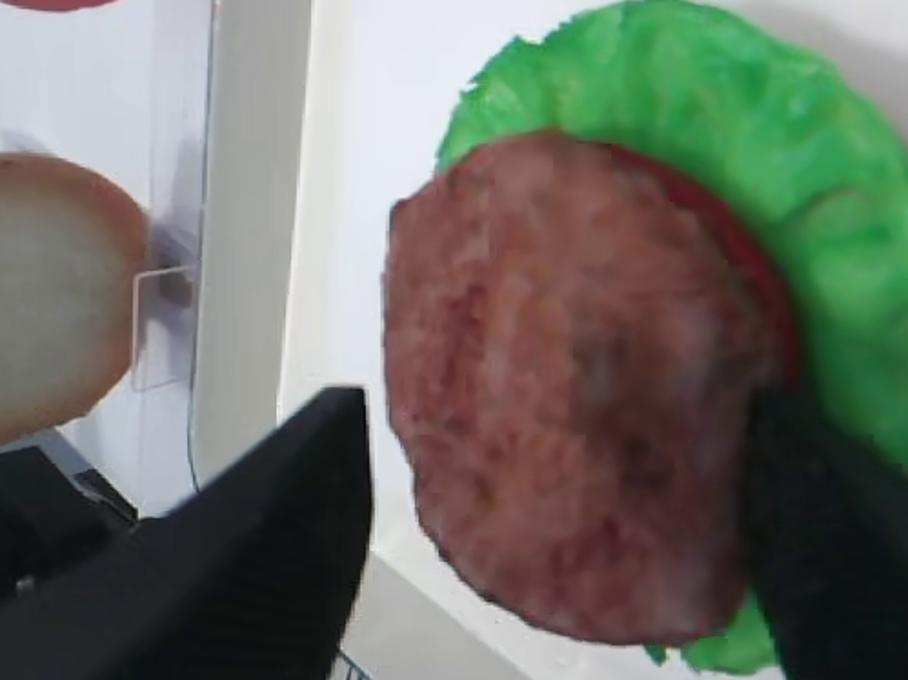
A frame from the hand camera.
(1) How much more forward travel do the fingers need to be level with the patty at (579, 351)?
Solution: 11 millimeters
